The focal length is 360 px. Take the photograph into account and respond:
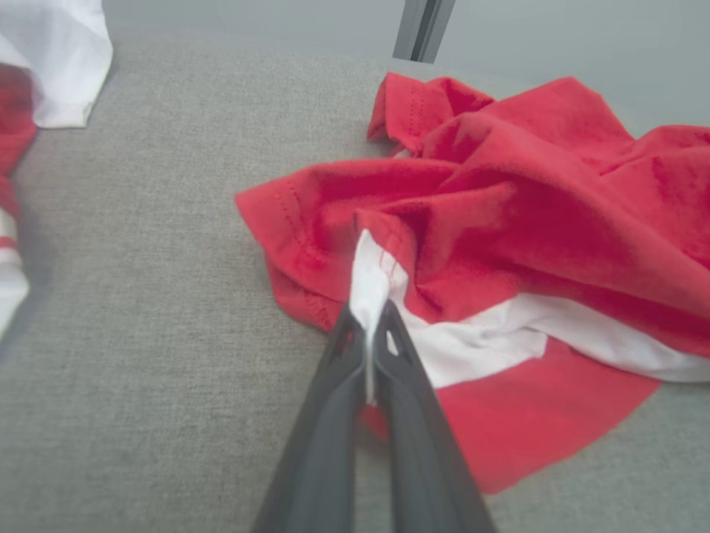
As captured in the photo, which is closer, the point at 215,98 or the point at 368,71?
the point at 215,98

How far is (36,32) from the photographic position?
178 millimetres

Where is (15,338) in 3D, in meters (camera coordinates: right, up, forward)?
(-0.108, -0.023, 0.115)

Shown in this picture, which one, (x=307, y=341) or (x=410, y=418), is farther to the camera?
(x=307, y=341)

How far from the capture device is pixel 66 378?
11.1cm

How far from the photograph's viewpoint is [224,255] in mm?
146

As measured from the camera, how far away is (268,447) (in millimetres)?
110

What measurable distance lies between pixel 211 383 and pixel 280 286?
3.9 centimetres

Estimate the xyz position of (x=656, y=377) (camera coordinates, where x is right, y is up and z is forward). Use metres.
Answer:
(0.127, -0.046, 0.140)

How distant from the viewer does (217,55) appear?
244mm

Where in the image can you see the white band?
[369,286]

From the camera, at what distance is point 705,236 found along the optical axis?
148mm

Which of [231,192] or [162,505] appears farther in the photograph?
[231,192]

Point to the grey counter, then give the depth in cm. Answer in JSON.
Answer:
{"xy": [162, 260], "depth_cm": 14.0}

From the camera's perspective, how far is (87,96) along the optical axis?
7.43 inches

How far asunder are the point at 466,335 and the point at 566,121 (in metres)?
0.132

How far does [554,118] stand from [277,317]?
0.162m

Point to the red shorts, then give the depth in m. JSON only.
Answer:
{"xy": [567, 223], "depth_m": 0.110}

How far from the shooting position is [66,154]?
16.3 cm

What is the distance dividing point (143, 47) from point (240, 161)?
12.8cm
